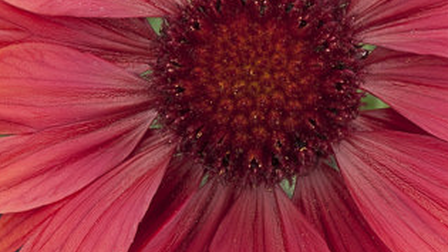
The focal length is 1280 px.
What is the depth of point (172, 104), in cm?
16.1
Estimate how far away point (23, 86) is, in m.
0.143
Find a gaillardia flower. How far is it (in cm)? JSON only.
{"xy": [263, 71], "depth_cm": 15.8}
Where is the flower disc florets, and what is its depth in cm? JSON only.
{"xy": [258, 77], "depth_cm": 15.8}
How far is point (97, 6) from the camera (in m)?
0.148
